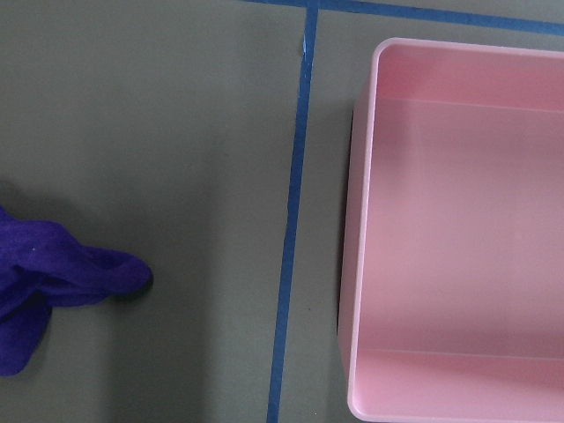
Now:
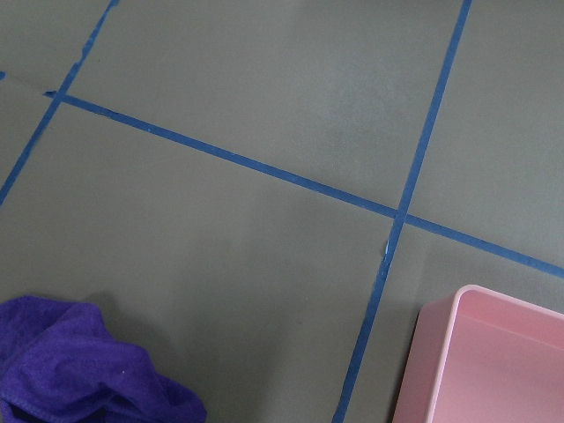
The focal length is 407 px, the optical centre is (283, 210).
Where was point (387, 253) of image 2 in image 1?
[306, 50]
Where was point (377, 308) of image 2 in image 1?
[307, 117]
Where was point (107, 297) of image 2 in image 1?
[3, 183]
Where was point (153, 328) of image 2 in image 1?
[67, 202]
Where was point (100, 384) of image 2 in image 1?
[17, 269]
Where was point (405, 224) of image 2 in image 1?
[320, 10]
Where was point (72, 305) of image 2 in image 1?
out of view
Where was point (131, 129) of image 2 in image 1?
out of view
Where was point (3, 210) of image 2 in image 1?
out of view
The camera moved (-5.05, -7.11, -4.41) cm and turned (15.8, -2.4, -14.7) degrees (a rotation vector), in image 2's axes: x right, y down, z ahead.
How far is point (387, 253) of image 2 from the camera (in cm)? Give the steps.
Same point in image 1: (306, 50)
Lens distortion: small
Without the rotation = (306, 50) rotated by (-15.8, 2.4, 14.7) degrees = (345, 180)
Parallax in y = 180 - 253 = -73 px
Pixels from centre = 180 - 210 = -30 px
Depth = (focal length × move down - pixels from centre × move ahead) / parallax = (407 × (-7.11) - (-30) × (-4.41)) / (-73) = (-2893.77 - 132.3) / (-73) = -3026.07 / (-73) = 41.5 cm
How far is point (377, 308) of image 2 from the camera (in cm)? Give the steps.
Same point in image 1: (307, 117)
Lens distortion: small
Without the rotation = (307, 117) rotated by (-15.8, 2.4, 14.7) degrees = (332, 241)
Parallax in y = 241 - 308 = -67 px
Pixels from centre = 241 - 210 = 31 px
Depth = (focal length × move down - pixels from centre × move ahead) / parallax = (407 × (-7.11) - 31 × (-4.41)) / (-67) = (-2893.77 - (-136.71)) / (-67) = -2757.06 / (-67) = 41.2 cm
